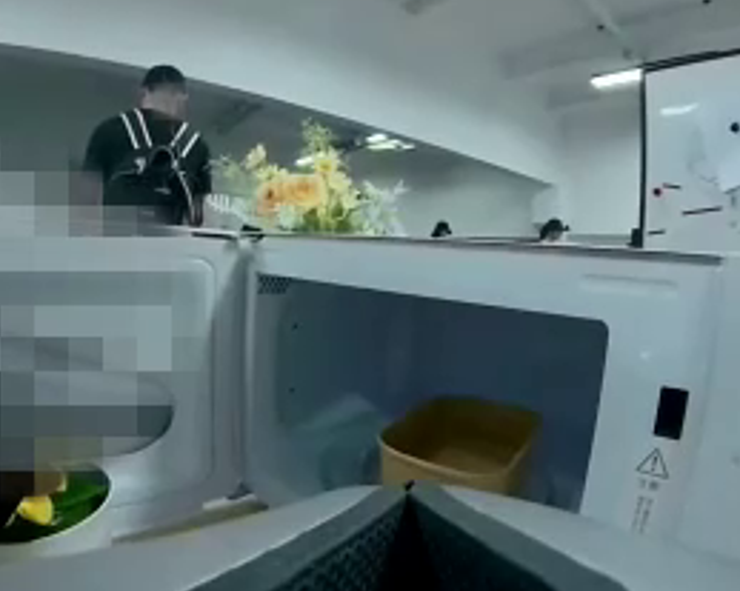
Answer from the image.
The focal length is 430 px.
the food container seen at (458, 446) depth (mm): 421
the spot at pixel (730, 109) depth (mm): 984
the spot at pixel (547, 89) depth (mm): 4631
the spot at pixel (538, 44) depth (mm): 3894
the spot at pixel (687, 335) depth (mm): 153
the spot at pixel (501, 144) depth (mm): 4437
